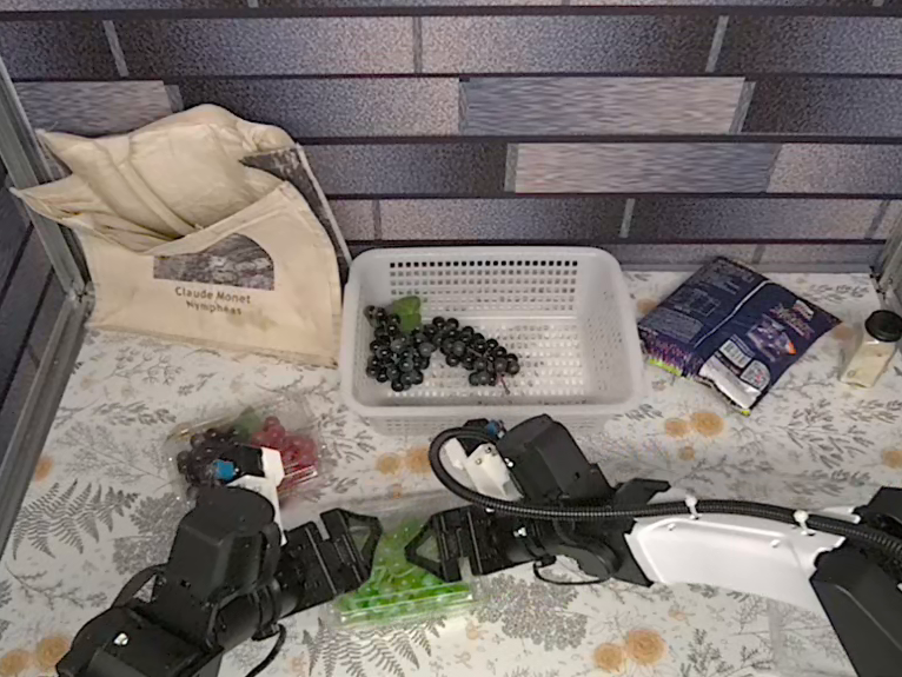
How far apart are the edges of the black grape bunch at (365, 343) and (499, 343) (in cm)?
17.6
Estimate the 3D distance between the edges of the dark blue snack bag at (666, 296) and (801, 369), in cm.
19.7
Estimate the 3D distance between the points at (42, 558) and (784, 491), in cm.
85.8
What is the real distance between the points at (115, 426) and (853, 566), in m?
0.866
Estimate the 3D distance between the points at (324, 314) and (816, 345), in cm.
65.7
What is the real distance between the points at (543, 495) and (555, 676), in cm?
24.5
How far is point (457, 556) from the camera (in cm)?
80.5
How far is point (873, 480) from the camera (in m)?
1.025
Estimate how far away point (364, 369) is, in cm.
103.8
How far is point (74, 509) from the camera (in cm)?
99.6
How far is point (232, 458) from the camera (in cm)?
71.7
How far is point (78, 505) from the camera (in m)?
0.997
